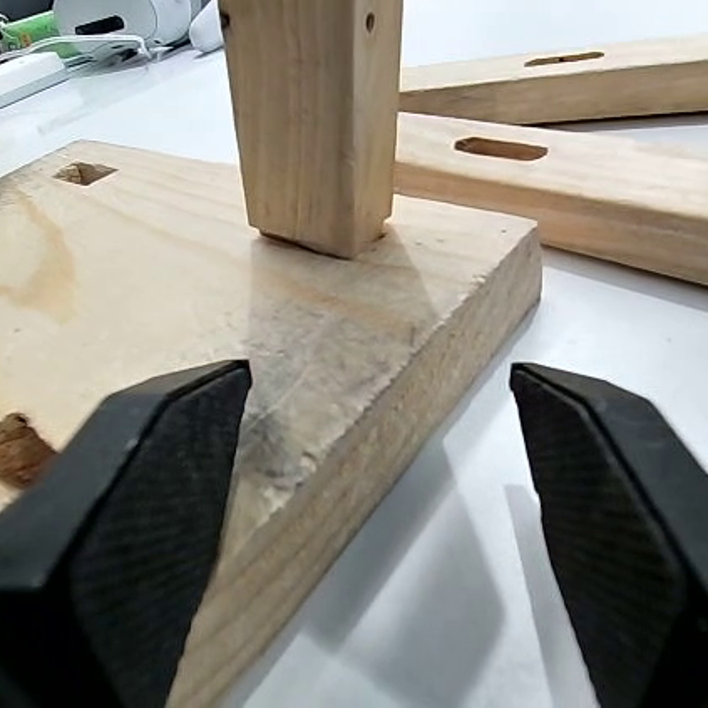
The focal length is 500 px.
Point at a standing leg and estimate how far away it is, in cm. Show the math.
Location: (312, 72)
Edge pixels: (228, 81), (399, 81)
Size in pixels = 399 − 228 = 171 px
Physical size ≈ 4.3 cm
Distance from the camera = focal length × physical size / size in pixels = 500 × 4.3 / 171 = 12.6 cm
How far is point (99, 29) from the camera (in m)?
0.539
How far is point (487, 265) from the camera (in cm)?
11.6
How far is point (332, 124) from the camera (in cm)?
12.1
